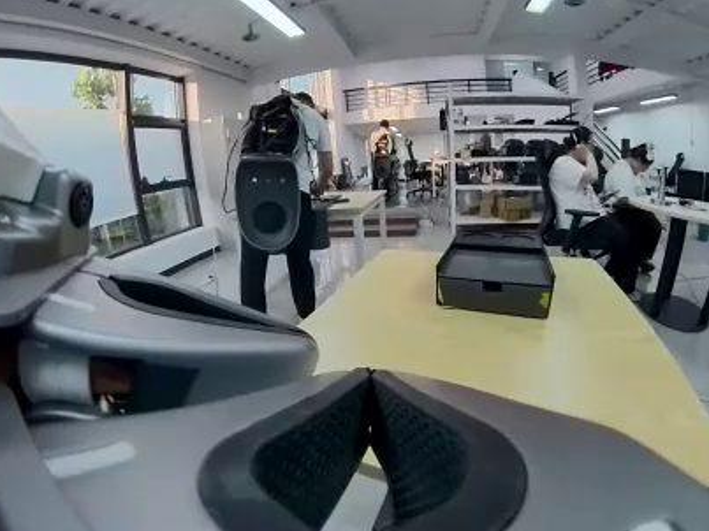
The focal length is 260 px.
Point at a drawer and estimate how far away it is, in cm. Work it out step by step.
Location: (495, 299)
Edge pixels: (437, 292), (550, 302)
Span in pixels = √((550 − 437)² + (302 − 292)²) = 113 px
Real span ≈ 58.7 cm
Distance = focal length × real span / span in pixels = 260 × 58.7 / 113 = 135.1 cm
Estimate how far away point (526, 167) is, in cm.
929.8
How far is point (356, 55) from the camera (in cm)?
997.9
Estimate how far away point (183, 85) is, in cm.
834.4
